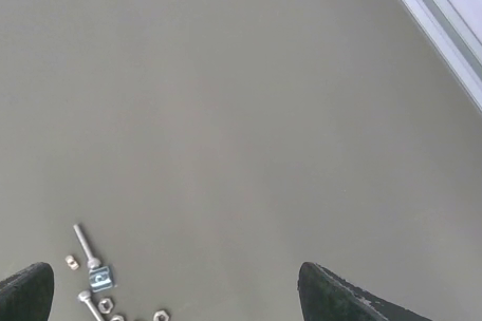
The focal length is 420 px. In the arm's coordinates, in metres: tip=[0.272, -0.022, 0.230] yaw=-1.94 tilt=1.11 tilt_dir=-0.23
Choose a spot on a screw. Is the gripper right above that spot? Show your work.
Screw: at (85, 296)
Going straight down, the gripper lands at: (247, 292)
Gap right in the image ~ -0.149 m
Gap up in the image ~ -0.003 m
Image right, in the arm's axes = (cos(yaw), sin(yaw)) = (cos(-1.94), sin(-1.94)) = (-0.361, -0.933)
Image up, in the arm's axes = (-sin(yaw), cos(yaw)) = (0.933, -0.361)
Move = gap right * image right + gap up * image up = -0.149 * (-0.361, -0.933) + (-0.003) * (0.933, -0.361) = (0.051, 0.140) m
New position = tip + move = (0.272, -0.022) + (0.051, 0.140) = (0.323, 0.118) m
Length of the move = sqrt(0.051**2 + 0.140**2) = 0.149 m
Lined up (within 0.02 m)? 0.149 >= 0.02, so no
